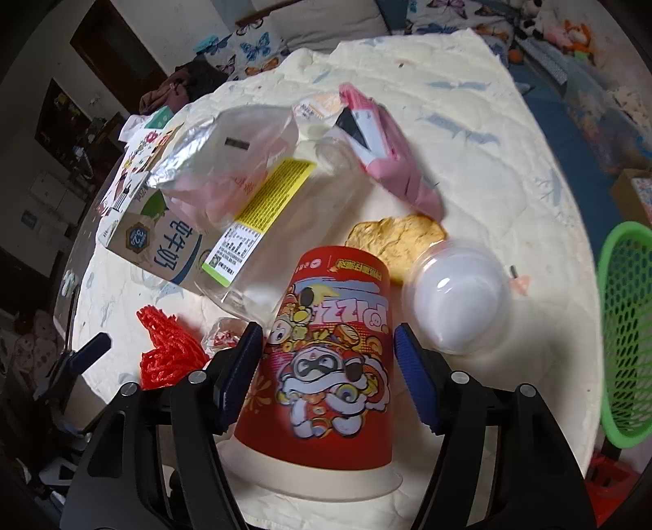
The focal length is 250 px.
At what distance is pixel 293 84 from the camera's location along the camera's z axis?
0.344 meters

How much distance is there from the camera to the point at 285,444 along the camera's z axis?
0.070m

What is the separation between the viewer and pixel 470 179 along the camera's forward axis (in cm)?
17.7

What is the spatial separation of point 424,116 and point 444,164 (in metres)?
0.079

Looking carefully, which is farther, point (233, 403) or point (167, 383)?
point (167, 383)

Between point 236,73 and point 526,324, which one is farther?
point 236,73

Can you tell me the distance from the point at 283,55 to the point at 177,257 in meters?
1.557

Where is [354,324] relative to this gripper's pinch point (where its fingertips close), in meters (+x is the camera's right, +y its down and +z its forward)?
(0.010, -0.011, -0.028)

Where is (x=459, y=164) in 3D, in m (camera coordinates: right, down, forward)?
(0.115, -0.085, 0.185)

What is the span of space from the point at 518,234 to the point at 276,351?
179 mm

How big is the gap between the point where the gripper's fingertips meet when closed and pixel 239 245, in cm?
7.4

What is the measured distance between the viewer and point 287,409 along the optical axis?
78mm

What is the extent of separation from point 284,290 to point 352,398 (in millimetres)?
118

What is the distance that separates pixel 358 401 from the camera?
0.081 meters

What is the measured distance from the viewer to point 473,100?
8.42 inches

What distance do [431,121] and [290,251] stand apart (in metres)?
0.196

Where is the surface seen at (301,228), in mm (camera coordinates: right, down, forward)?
(-21, -28, 203)

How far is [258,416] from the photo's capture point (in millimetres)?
80

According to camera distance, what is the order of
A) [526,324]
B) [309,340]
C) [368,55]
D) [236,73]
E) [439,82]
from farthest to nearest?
1. [236,73]
2. [368,55]
3. [439,82]
4. [526,324]
5. [309,340]

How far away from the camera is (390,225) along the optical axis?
16.9 cm

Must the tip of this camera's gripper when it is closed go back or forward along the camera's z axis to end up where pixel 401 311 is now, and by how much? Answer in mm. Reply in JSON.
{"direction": "forward", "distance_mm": 24}

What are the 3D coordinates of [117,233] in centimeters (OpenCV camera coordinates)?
(-14.6, -2.0, 12.8)

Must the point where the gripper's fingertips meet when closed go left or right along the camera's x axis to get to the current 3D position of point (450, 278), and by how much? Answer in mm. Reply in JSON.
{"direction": "right", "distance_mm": 65}

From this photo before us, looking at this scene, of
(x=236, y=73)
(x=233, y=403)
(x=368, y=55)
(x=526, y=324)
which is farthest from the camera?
(x=236, y=73)

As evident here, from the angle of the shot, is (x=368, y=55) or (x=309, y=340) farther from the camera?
(x=368, y=55)

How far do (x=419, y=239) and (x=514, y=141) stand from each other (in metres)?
0.168

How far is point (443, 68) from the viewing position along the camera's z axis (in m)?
0.255
